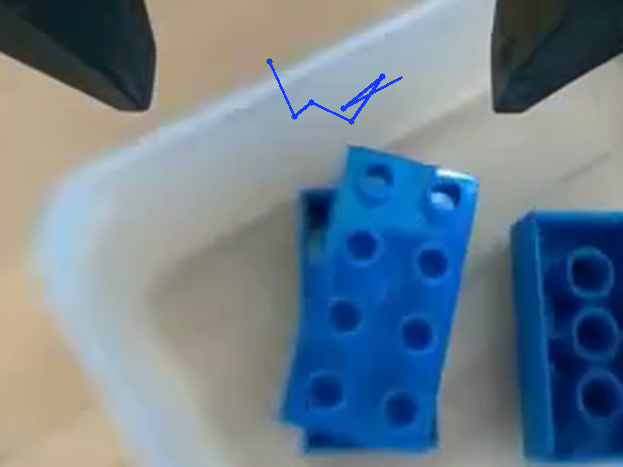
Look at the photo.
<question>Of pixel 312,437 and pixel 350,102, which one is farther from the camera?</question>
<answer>Pixel 350,102</answer>
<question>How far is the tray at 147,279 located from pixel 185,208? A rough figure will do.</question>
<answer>22 mm</answer>
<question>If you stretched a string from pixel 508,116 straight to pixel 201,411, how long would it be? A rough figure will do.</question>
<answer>122 mm</answer>
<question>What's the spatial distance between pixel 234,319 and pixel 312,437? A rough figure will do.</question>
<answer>43 mm</answer>
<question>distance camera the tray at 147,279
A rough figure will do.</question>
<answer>212 mm</answer>
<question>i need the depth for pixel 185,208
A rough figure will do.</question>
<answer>217 mm</answer>
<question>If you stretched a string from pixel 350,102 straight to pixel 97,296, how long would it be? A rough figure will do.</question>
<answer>90 mm</answer>
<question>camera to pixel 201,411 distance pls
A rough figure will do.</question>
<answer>205 mm</answer>
